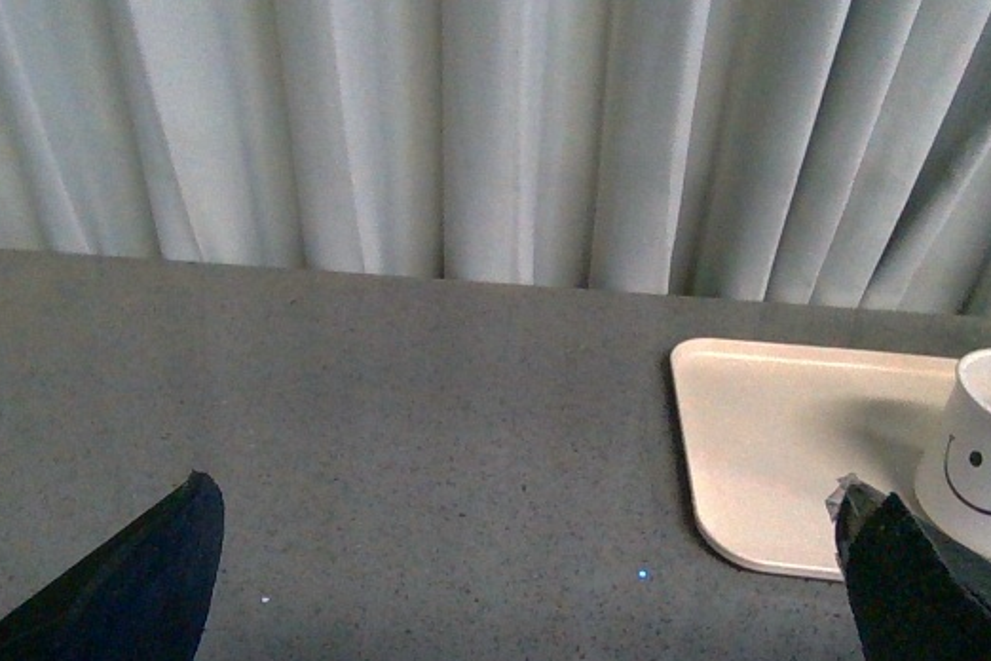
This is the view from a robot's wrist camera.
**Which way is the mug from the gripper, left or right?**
right

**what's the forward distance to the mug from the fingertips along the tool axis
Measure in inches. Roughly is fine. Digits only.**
9

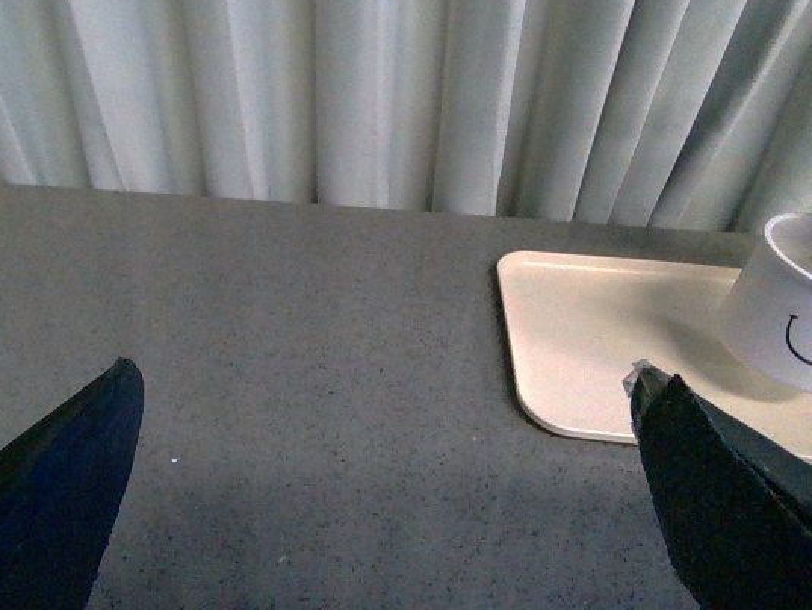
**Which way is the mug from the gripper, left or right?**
right

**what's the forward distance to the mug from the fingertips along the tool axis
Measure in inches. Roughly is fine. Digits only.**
9

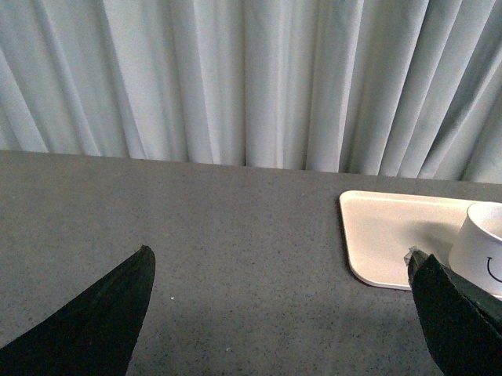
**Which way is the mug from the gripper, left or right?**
right

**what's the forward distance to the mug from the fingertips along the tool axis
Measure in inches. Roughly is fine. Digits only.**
8

